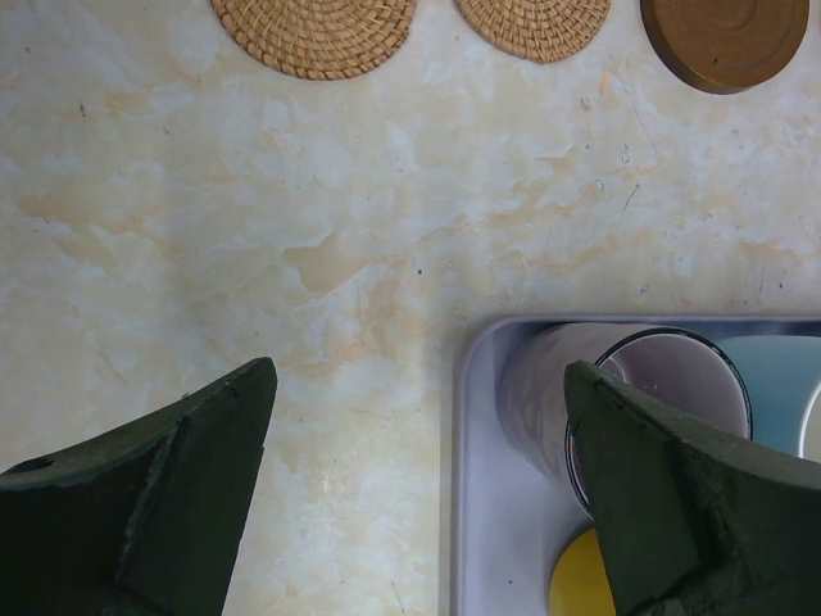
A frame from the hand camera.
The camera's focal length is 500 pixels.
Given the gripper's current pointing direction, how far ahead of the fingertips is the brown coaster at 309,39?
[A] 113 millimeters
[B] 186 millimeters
[B] 186 millimeters

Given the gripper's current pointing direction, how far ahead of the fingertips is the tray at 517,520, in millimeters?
10 millimeters

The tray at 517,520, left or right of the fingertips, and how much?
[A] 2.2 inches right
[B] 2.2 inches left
[A] 2.2 inches right

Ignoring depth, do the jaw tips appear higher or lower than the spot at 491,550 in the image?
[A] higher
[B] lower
[A] higher

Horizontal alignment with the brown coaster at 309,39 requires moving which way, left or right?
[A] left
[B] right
[A] left

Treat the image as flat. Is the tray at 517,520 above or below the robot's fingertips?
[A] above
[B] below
[B] below

